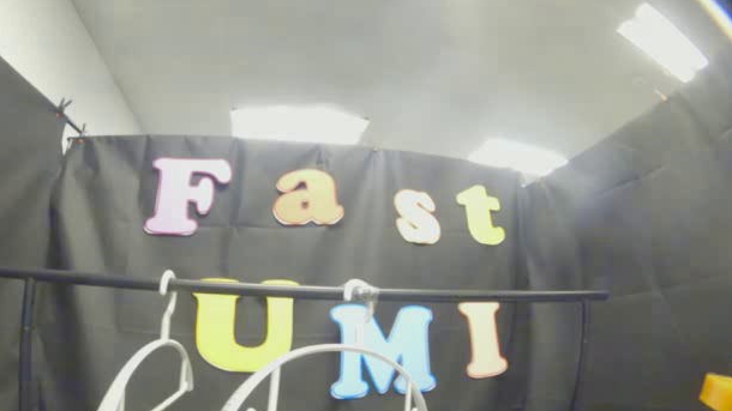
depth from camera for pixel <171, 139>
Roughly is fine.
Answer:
approx. 52in
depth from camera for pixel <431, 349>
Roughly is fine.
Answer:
approx. 47in
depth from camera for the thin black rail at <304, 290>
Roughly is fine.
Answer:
approx. 19in
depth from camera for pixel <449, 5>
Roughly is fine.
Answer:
approx. 84in
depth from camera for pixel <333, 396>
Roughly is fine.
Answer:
approx. 39in
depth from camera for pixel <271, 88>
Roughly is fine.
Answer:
approx. 115in
